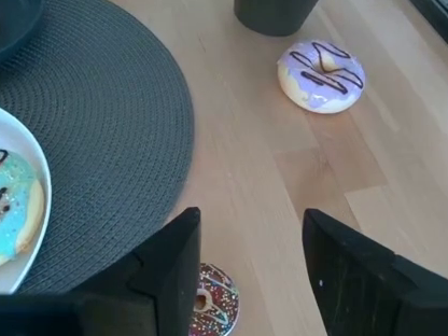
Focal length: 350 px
Q: If the jaws kept going straight ahead, would they pass within 5 cm of the tiny sprinkled donut at x=208, y=302?
A: nope
Q: How far past the fingertips, in the pointing direction, is the tiny sprinkled donut at x=208, y=302 (cm)? Tell me briefly.
A: That'd be 7.3 cm.
